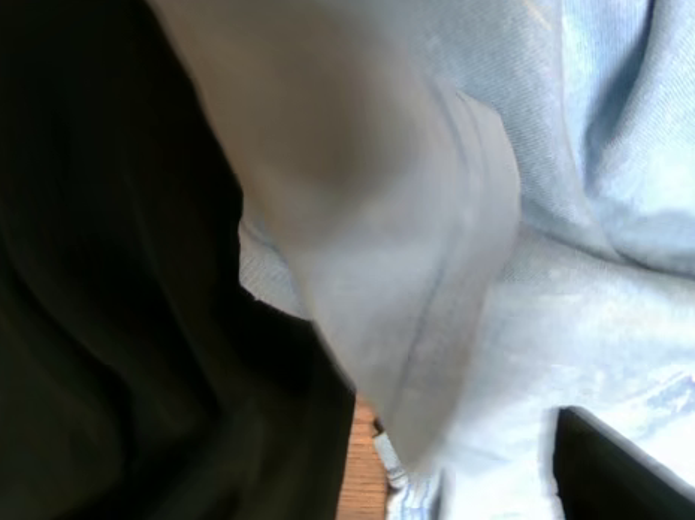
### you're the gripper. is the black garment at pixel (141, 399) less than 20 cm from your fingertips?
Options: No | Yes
Yes

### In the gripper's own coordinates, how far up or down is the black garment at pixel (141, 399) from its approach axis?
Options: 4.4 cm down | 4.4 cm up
4.4 cm down

